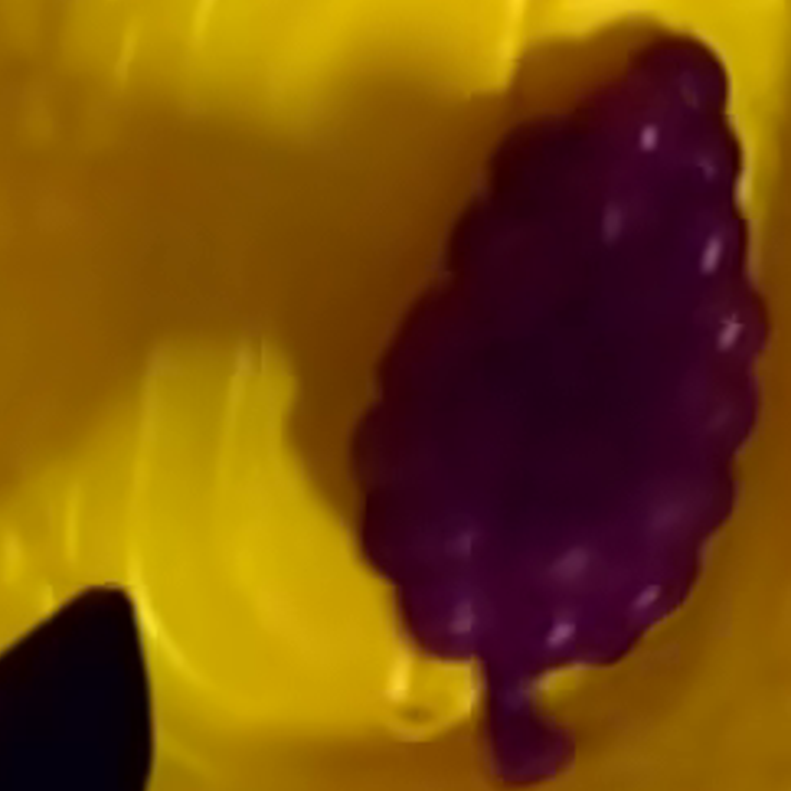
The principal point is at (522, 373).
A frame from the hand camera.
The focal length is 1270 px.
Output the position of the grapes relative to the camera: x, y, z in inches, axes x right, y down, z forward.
(0.3, 0.3, 9.2)
